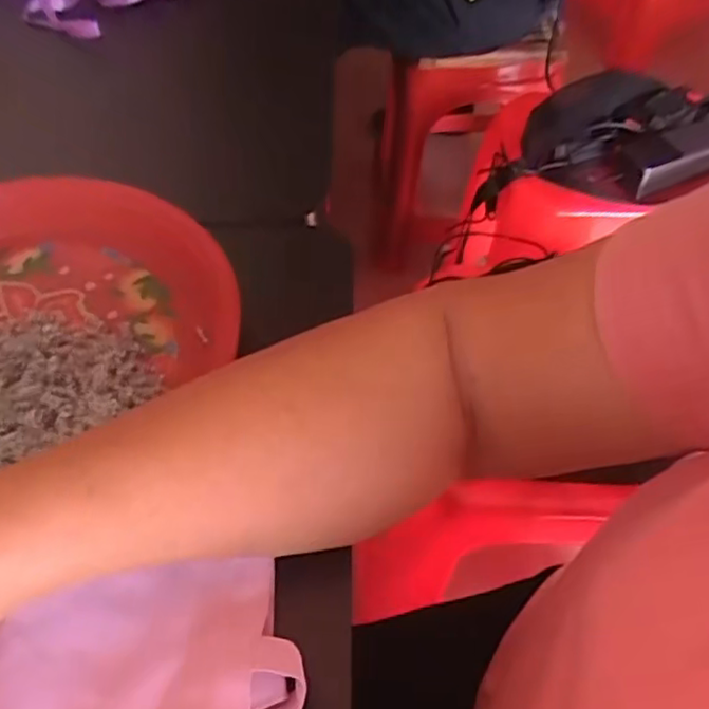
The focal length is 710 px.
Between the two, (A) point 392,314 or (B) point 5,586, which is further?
(A) point 392,314

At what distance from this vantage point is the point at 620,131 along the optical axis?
36.24 inches

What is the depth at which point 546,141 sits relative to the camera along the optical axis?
93.1 centimetres

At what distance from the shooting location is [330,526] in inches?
11.49

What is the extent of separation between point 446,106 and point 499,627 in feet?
3.101

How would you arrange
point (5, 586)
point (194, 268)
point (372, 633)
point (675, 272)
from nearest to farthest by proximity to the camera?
point (5, 586) → point (675, 272) → point (194, 268) → point (372, 633)

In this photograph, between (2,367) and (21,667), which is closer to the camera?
(21,667)

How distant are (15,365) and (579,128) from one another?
31.17 inches

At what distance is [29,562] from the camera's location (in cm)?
22.1

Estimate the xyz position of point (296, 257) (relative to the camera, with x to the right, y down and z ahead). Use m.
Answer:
(-0.038, -0.063, 0.464)

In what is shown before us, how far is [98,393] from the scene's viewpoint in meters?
0.351

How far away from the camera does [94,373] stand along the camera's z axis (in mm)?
363

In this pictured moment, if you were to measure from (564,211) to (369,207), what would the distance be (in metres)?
0.501

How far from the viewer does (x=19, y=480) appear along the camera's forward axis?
9.13 inches

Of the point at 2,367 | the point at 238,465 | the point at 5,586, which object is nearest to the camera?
the point at 5,586

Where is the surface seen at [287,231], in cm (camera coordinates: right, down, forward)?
(-4.3, -7.8, 45.3)

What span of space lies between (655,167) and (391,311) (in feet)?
2.210

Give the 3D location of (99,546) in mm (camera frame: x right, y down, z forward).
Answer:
(-87, 66, 236)

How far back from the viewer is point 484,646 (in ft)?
1.708

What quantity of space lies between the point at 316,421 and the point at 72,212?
0.249 m

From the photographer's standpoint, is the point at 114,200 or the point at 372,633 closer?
the point at 114,200

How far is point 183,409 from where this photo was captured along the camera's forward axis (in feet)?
0.886

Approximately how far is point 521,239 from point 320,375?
64.1 cm
